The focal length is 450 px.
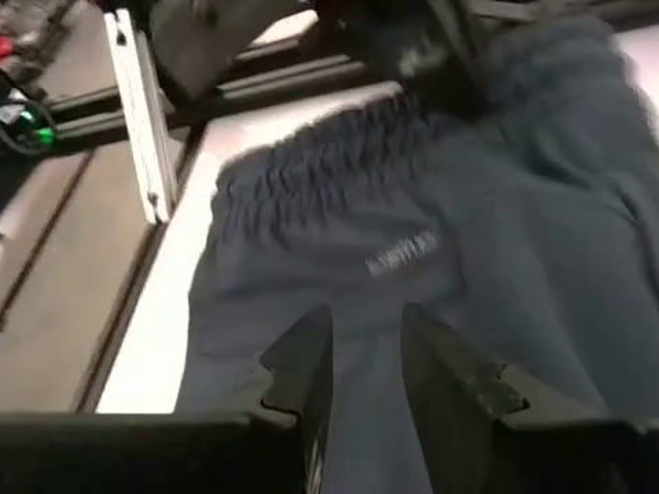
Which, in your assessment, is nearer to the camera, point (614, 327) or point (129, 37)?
point (614, 327)

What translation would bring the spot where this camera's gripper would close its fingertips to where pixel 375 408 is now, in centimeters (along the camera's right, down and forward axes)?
(1.2, 5.4, 9.1)

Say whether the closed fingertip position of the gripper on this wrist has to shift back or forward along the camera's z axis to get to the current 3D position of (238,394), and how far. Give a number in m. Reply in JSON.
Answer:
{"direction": "back", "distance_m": 0.047}

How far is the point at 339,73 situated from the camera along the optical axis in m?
0.349

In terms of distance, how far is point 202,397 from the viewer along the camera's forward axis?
23.7 centimetres

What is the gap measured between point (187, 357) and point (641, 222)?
0.236 meters

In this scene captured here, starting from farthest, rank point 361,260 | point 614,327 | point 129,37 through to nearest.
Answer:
point 129,37 → point 361,260 → point 614,327

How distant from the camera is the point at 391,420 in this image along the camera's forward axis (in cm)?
19.5

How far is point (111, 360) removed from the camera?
280mm

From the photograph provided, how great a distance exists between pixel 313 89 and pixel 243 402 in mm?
336

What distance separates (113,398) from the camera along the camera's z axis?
0.260 meters

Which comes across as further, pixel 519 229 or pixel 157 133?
pixel 157 133

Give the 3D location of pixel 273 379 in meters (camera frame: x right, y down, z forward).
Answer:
(-0.008, 0.020, 0.067)

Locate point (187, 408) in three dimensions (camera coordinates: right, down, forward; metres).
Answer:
(-0.077, 0.087, 0.237)

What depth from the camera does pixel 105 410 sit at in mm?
257

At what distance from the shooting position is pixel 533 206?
0.209m

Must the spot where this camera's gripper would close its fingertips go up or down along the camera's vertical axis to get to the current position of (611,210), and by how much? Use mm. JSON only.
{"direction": "up", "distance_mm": 35}

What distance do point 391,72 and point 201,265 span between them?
0.173 m

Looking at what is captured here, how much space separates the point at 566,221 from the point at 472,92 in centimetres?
7.2

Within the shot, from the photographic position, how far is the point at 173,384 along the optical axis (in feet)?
0.822

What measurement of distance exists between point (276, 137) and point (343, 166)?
0.101 m

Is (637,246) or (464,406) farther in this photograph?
(637,246)

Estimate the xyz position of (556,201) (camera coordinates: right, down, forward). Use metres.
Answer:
(0.104, -0.021, 0.205)

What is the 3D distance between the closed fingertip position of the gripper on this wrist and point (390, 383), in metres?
0.106

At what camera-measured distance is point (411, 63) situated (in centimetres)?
17.8

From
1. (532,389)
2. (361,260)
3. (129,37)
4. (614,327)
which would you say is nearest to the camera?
(532,389)

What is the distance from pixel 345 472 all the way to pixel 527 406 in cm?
15.1
